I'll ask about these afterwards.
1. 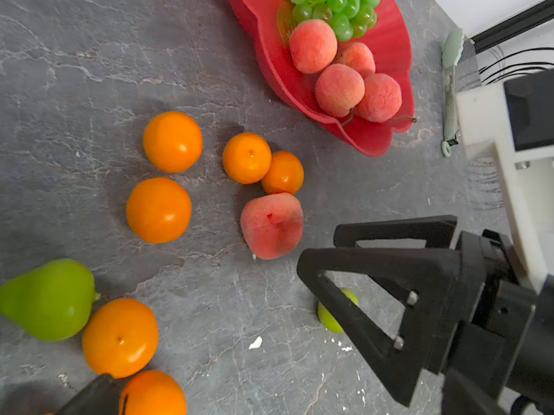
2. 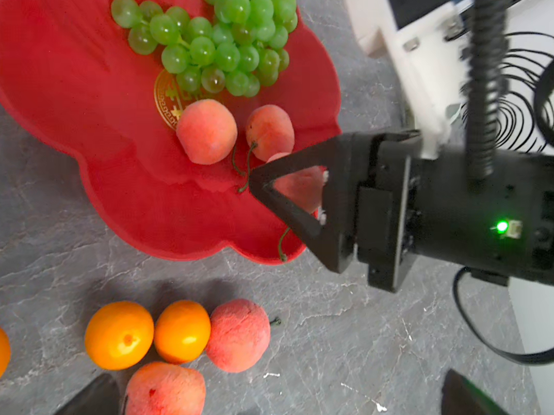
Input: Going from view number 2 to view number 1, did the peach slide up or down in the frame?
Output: down
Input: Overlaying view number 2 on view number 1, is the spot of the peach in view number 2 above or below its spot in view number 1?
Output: above
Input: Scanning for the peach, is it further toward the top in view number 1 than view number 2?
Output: no
